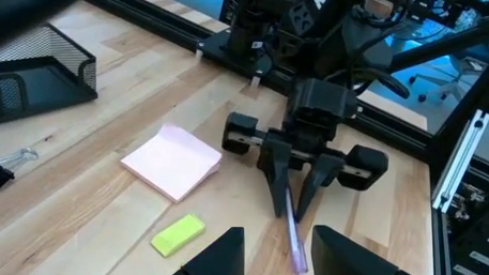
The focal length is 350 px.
1. Which direction, up or down in its own view, must the hand go to point right at the black organizer seen at column 34, row 78?
Up
2. Side of the black organizer seen at column 34, row 78 with respect to the end effector: left or right?
Left
3. Give the along-axis distance from the fingertip plane to the black organizer seen at column 34, row 78.
33 cm
